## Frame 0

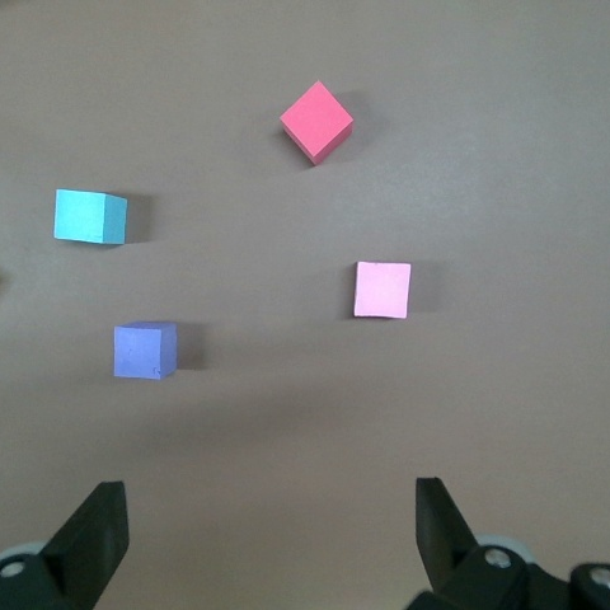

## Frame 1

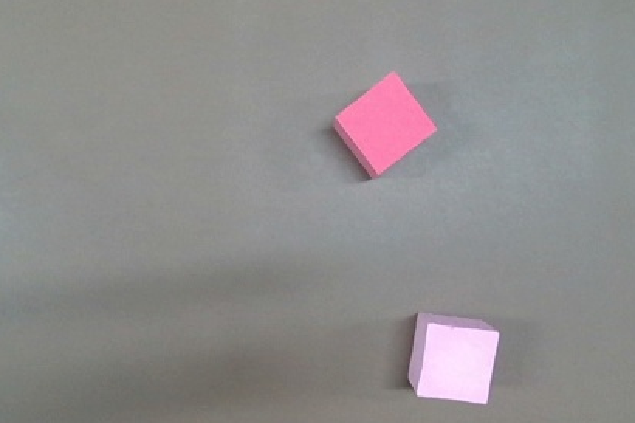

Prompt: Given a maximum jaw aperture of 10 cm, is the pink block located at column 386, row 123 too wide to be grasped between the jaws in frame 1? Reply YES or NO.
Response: NO.

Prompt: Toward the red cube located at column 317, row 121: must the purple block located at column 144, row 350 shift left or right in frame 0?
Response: Right.

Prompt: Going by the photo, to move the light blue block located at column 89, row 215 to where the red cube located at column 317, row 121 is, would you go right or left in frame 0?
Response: Right.

